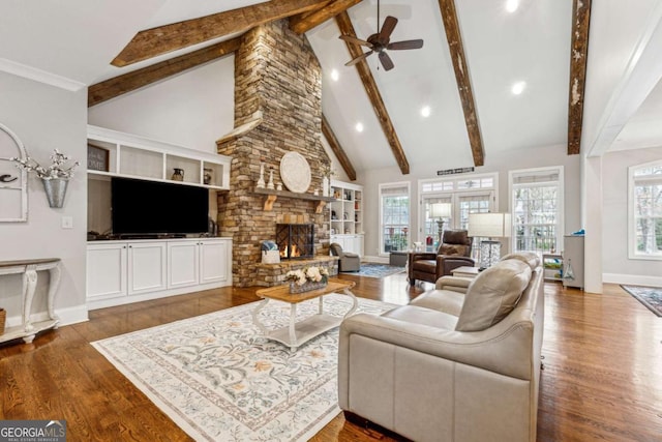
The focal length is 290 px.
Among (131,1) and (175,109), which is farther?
(175,109)

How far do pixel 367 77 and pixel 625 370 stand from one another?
6112mm

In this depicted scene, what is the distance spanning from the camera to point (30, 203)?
9.67 ft

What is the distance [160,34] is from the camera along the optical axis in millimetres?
3510

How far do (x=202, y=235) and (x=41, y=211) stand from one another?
228cm

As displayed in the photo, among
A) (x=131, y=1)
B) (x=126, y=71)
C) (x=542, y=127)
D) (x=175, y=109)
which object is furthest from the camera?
(x=542, y=127)

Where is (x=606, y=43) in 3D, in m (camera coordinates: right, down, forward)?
(3.22, -2.07, 3.43)

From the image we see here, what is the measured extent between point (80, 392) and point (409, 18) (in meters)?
6.59

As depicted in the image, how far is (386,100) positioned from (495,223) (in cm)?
385

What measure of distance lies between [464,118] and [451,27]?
194cm

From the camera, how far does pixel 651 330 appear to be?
10.4 feet

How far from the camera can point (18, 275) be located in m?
2.94

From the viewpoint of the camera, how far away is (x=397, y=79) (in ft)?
20.7

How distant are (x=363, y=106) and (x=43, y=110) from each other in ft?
19.0

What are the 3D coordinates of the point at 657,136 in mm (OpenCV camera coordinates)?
(5833, -1516, 5242)

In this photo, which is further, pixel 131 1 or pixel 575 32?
pixel 575 32

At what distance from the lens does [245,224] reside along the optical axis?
517 cm

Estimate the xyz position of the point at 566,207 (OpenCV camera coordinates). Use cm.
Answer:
(501, -29, 625)

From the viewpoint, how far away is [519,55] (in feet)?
17.1

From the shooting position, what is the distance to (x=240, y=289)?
5.02 meters

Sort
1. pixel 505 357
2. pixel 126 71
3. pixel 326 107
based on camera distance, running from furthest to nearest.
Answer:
pixel 326 107
pixel 126 71
pixel 505 357

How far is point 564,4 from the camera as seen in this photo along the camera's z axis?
14.8ft

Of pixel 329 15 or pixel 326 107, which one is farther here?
pixel 326 107
